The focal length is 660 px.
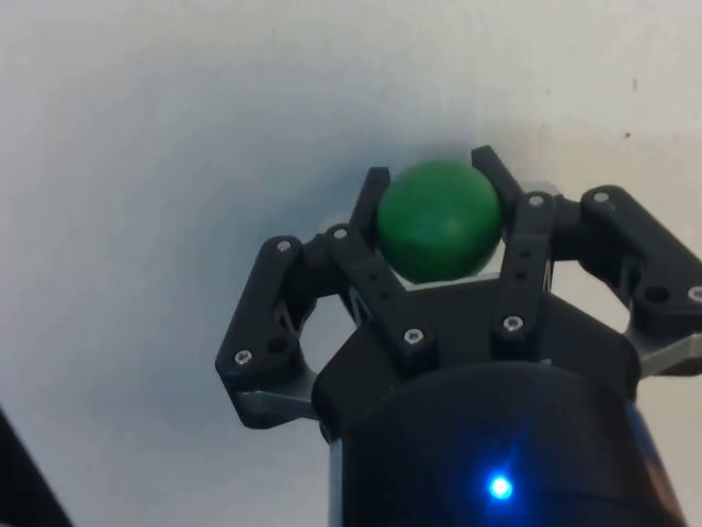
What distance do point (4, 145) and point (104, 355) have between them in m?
0.127

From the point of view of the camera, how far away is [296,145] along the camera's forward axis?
0.278 meters

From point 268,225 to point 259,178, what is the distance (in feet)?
0.082

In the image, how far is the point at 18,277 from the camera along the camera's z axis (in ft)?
1.092

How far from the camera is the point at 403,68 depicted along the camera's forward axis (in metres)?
0.256

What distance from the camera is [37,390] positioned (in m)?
0.387

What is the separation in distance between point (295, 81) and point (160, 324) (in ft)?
0.508

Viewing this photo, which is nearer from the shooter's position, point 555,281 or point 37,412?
point 555,281

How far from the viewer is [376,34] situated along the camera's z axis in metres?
0.248

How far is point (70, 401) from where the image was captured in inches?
15.40

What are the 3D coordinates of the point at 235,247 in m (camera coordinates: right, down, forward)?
(-0.055, -0.013, 0.314)

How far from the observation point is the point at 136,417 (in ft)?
1.308

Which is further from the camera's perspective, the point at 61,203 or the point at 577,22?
the point at 61,203

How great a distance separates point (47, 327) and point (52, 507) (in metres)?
0.183

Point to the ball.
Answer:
(440,221)

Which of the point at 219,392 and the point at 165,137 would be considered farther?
the point at 219,392

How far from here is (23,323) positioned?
35.3cm

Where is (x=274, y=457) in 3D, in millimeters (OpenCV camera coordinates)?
(-49, 113, 417)
